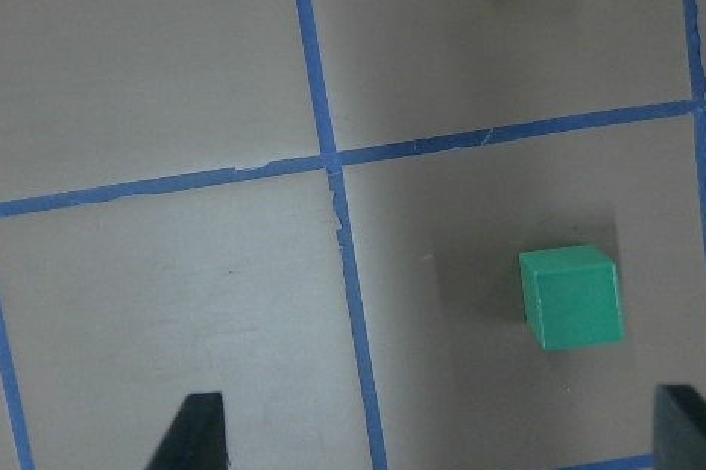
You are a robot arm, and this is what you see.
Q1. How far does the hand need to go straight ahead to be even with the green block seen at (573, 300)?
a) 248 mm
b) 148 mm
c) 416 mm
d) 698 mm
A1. a) 248 mm

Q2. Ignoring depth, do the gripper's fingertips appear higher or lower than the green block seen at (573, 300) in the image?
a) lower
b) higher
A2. a) lower

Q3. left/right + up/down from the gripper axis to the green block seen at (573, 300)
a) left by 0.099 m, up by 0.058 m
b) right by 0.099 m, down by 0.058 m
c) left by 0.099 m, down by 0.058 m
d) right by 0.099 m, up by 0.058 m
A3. b) right by 0.099 m, down by 0.058 m

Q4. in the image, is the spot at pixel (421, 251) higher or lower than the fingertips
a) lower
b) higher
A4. b) higher

